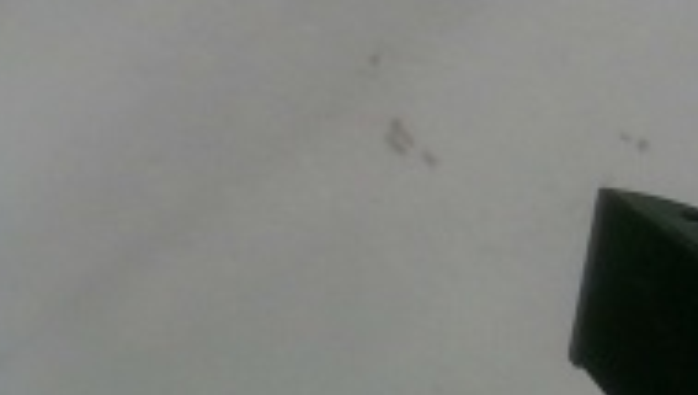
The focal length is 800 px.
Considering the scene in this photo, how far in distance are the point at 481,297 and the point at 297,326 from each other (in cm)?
5.0

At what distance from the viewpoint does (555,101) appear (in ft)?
0.709

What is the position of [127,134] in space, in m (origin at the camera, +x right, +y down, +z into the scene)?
(-0.059, -0.017, 0.208)

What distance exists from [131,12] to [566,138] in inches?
4.57

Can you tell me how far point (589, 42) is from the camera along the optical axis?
8.42 inches

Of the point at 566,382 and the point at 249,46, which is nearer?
the point at 249,46

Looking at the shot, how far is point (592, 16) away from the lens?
0.213m

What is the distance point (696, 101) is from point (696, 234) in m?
0.137

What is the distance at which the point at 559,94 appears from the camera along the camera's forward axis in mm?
216

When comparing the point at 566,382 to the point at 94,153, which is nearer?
the point at 94,153

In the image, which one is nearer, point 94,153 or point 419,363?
point 94,153

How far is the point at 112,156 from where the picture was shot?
209 millimetres

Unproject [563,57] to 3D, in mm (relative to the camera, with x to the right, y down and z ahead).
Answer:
(52, -35, 214)

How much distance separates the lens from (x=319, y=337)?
0.224 metres

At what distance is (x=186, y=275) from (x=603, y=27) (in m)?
0.124

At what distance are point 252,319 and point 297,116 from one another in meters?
0.058

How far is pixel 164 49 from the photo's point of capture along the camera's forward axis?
20.4 cm

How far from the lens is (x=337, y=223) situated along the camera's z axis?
218mm

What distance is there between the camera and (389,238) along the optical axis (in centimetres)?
22.0

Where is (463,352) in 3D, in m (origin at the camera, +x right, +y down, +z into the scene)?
(0.030, 0.042, 0.229)
